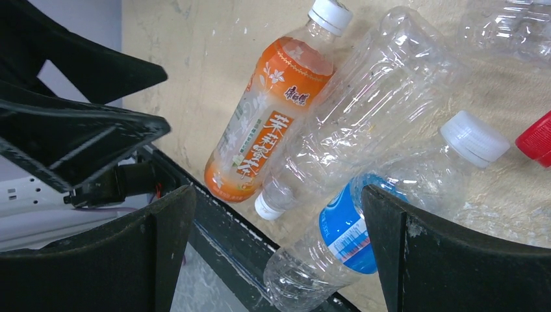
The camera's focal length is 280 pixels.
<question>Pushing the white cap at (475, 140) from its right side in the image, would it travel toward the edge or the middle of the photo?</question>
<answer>the middle</answer>
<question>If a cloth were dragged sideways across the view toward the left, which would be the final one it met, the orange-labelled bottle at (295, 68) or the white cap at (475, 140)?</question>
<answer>the orange-labelled bottle</answer>
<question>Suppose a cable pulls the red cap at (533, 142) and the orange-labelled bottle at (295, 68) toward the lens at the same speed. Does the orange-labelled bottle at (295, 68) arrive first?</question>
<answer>no</answer>
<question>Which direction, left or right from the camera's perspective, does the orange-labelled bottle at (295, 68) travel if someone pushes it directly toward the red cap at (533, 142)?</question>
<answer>right</answer>
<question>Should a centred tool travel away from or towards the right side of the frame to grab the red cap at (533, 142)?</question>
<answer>towards</answer>
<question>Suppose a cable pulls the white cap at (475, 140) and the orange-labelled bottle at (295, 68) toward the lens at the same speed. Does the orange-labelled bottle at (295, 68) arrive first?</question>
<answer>no</answer>
